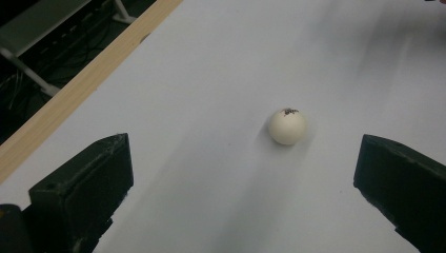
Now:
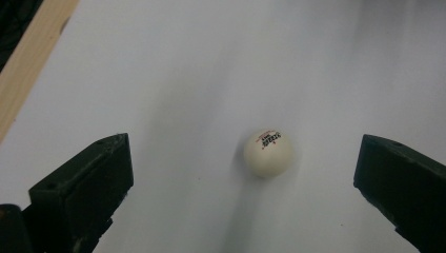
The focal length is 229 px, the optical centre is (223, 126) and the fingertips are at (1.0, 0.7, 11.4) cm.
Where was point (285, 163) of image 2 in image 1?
[300, 135]
